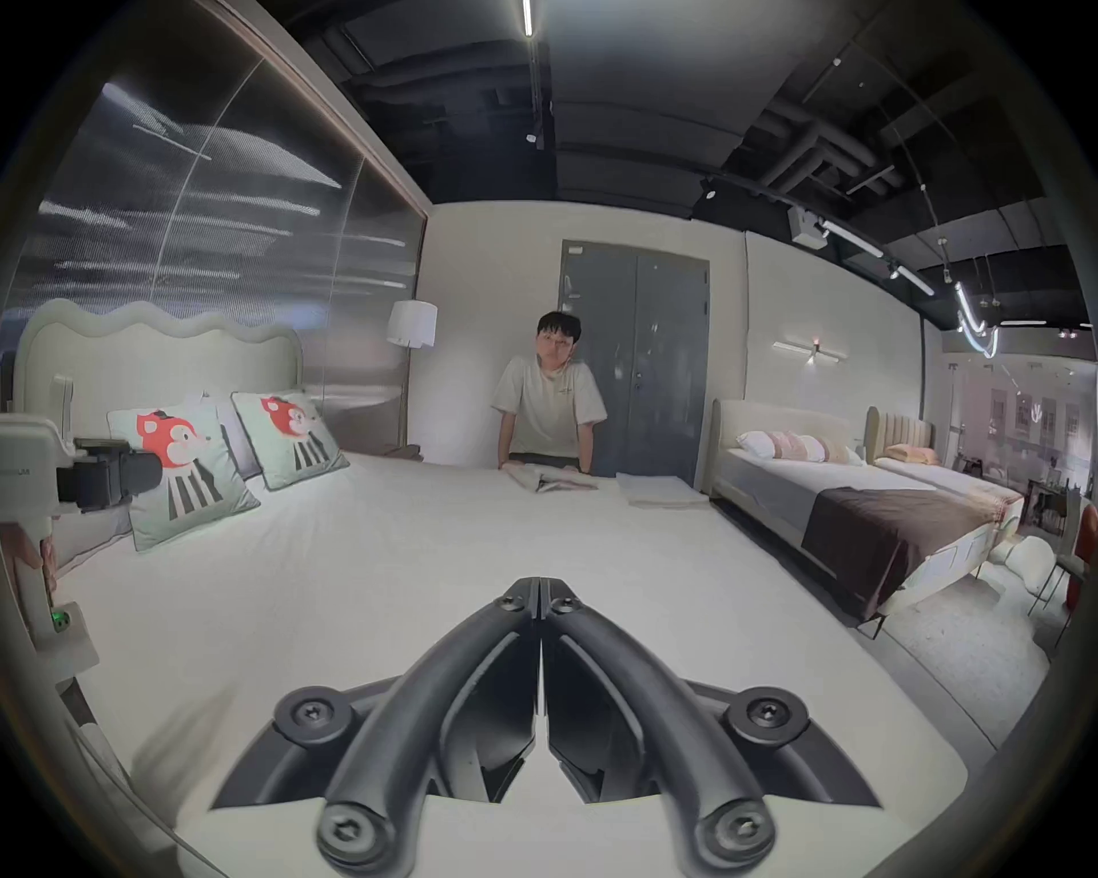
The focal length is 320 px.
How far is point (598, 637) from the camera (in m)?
0.080
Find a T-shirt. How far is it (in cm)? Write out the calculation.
Position in the image: (551, 403)
Opposite edges: (492, 402), (606, 412)
Span in pixels = sqrt((606 - 492)^2 + (412 - 402)^2) = 114 px
True span: about 54.6 cm
Depth = focal length * true span / span in pixels = 320 * 54.6 / 114 = 153.3 cm
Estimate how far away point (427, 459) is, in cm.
288.5
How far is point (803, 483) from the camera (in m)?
1.507
